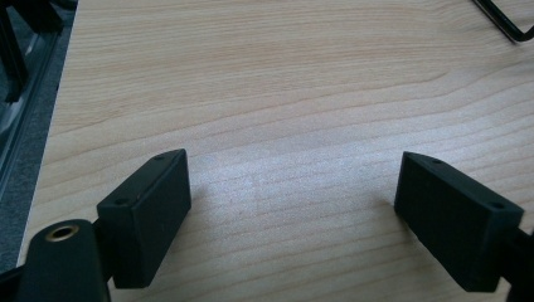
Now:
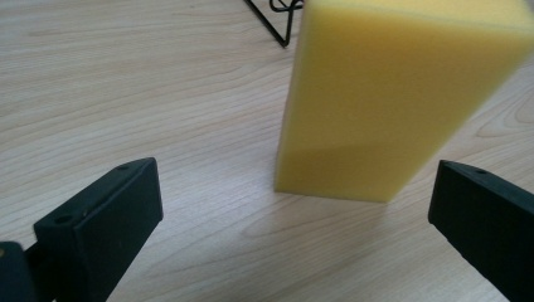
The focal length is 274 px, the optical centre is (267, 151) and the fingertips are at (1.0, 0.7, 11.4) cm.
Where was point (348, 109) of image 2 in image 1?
out of view
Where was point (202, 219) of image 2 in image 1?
out of view
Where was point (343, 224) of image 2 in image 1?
out of view
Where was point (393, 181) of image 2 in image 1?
out of view
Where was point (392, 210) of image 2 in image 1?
out of view
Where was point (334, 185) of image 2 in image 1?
out of view
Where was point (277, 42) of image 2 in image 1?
[500, 32]
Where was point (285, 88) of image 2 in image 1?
[532, 123]
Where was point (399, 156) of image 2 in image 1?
out of view
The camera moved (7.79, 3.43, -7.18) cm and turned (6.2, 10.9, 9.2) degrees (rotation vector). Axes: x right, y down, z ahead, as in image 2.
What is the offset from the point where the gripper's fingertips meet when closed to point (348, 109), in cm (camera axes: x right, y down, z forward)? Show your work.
Match in image 1: out of view, so can't triangulate
Depth: about 10.7 cm
Right of the camera = (x - centre x) * depth / focal length = (348 - 267) * 10.7 / 274 = 3.2 cm
Down from the camera = (y - centre y) * depth / focal length = (109 - 151) * 10.7 / 274 = -1.6 cm
From the fingertips = (right, down, depth) - fingertips = (3.2, -1.6, 10.7) - (1.0, 0.7, 11.4) = (2.2, -2.3, -0.7) cm
Is that point where the fingertips would close? no
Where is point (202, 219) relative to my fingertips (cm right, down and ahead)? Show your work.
Match in image 1: out of view, so can't triangulate
Depth: about 14.9 cm
Right of the camera = (x - centre x) * depth / focal length = (202 - 267) * 14.9 / 274 = -3.5 cm
Down from the camera = (y - centre y) * depth / focal length = (219 - 151) * 14.9 / 274 = 3.7 cm
From the fingertips = (right, down, depth) - fingertips = (-3.5, 3.7, 14.9) - (1.0, 0.7, 11.4) = (-4.5, 3.0, 3.5) cm
Is that point where the fingertips would close? no
